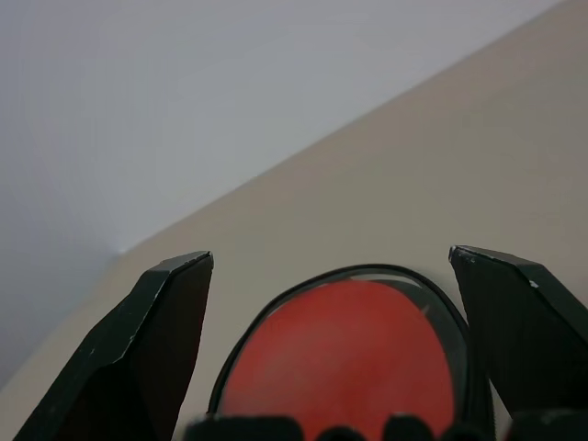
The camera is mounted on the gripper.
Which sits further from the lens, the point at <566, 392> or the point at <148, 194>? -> The point at <148, 194>
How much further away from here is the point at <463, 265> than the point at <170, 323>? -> 2.3 centimetres
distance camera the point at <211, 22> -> 55.9 centimetres
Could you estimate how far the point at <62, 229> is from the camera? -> 81.0 centimetres
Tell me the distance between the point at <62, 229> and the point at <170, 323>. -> 88.5 centimetres
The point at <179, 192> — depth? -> 75.0 centimetres
